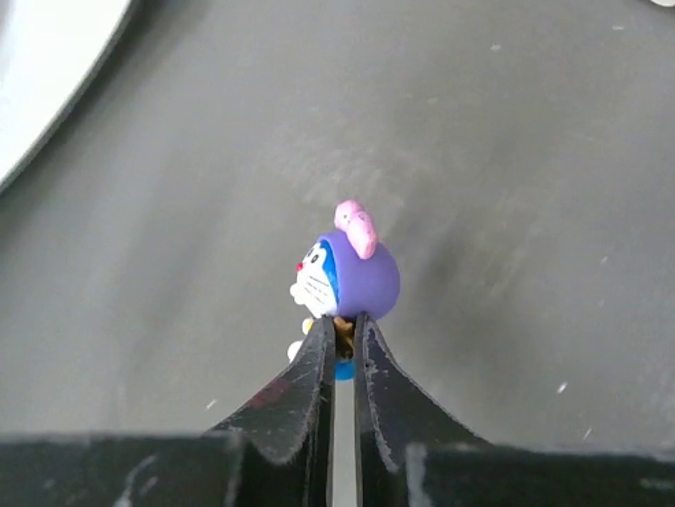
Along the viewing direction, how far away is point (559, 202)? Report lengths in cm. Approximately 17.3 centimeters.
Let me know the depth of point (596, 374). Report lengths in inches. 6.6 inches, roughly.
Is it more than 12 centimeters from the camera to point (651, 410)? Yes
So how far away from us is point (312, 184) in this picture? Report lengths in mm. 213 millimeters or so.
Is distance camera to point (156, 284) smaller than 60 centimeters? Yes
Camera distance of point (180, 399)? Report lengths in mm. Around 238 millimeters.
